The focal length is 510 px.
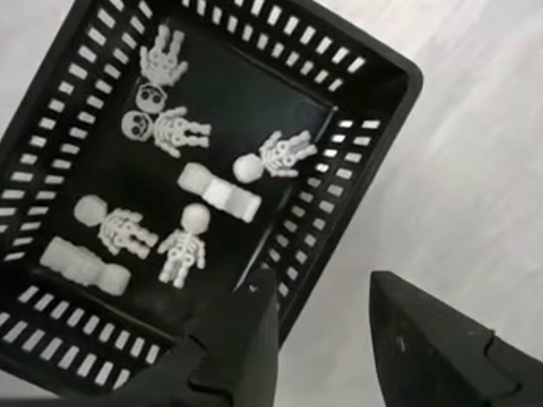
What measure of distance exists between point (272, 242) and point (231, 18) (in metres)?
0.09

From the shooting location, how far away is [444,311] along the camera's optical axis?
84mm

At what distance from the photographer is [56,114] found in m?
0.18

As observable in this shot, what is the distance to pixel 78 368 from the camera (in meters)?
0.18

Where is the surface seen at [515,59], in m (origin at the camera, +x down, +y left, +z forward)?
(-0.067, -0.113, 0.234)

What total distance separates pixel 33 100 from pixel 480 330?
147mm

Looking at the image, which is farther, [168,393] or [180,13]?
[180,13]

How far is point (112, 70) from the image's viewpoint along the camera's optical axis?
0.20 metres

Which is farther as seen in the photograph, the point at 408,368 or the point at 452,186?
the point at 452,186

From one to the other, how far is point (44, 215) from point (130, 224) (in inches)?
1.33

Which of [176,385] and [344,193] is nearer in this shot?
[176,385]

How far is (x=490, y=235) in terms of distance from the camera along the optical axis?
0.24 meters

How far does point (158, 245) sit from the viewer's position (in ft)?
0.71

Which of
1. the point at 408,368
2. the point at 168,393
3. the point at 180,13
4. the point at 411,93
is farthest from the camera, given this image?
the point at 180,13

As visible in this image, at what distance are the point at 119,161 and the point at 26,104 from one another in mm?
54

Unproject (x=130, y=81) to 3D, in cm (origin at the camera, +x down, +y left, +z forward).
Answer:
(-4.9, 5.7, 20.7)

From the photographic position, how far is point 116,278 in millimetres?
212

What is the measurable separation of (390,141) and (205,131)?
3.08 inches

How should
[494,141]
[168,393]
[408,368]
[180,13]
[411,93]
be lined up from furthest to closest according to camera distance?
1. [494,141]
2. [180,13]
3. [411,93]
4. [408,368]
5. [168,393]

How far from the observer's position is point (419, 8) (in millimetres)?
227

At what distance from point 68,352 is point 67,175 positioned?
6.9 centimetres

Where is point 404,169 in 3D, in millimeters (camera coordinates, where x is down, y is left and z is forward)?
(-16, -61, 234)

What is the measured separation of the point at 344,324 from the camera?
23.8 cm
